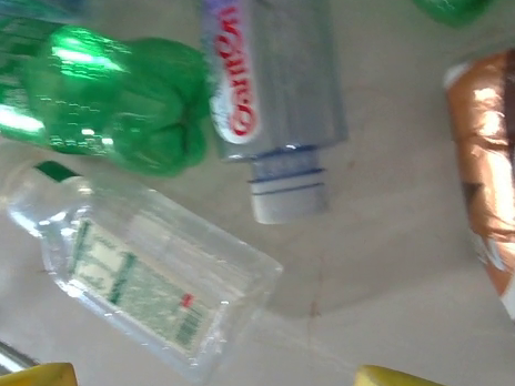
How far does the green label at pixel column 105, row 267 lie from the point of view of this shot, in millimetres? 191 mm
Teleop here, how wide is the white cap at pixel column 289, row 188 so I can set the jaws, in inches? 1.2 in
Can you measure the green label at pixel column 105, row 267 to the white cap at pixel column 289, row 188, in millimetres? 86 mm
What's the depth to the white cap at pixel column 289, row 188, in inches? 6.9 in
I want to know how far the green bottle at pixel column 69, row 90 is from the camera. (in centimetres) 18.9 cm
